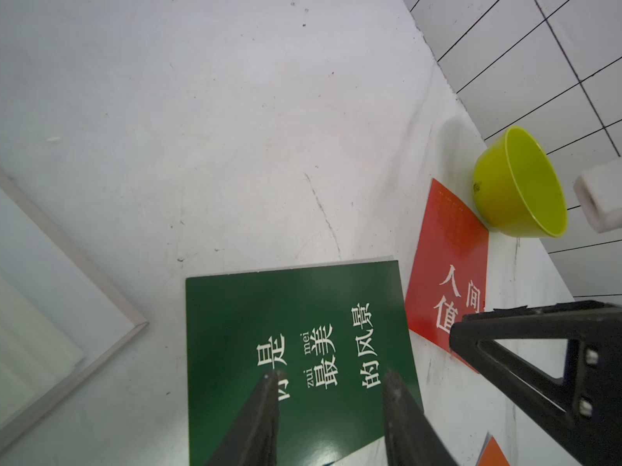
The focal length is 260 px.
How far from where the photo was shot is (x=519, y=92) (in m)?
0.342

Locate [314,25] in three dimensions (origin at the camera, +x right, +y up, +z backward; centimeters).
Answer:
(0.4, 17.3, -23.3)

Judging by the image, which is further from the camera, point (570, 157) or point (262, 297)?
point (570, 157)

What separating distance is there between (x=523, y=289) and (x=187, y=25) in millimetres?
380

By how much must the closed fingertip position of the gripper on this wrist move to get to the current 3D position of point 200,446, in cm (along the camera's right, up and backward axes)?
(-5.3, -3.7, -2.2)

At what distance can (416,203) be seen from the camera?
9.12 inches

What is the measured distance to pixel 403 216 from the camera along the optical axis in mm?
220

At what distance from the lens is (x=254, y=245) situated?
153 millimetres

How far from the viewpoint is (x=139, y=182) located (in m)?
0.135

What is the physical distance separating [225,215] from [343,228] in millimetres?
80

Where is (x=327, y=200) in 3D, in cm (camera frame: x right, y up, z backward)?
(1.2, 2.2, -18.7)

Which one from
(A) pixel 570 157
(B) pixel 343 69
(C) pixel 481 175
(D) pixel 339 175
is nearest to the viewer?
(D) pixel 339 175

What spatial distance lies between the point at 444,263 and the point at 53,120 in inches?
10.48

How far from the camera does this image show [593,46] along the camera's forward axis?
278 millimetres

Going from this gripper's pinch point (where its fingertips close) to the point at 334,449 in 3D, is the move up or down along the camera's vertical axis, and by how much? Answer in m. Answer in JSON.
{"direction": "down", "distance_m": 0.060}

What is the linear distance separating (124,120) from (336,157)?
132mm

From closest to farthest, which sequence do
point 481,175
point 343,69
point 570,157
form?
point 343,69, point 481,175, point 570,157

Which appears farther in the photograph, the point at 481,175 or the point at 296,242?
the point at 481,175

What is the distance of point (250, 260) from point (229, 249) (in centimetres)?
1.3

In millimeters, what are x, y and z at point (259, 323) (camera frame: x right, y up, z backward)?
(-27, -46, -142)

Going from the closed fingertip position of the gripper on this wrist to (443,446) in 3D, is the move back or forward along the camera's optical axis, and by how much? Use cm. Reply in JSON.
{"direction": "back", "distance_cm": 3.4}

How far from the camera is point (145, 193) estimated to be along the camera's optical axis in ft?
0.443

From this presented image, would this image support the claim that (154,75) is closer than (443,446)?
No

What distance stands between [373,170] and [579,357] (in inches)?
6.43

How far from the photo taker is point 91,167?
0.128 metres

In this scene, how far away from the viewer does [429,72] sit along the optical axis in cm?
30.8

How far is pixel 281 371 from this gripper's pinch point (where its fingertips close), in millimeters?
53
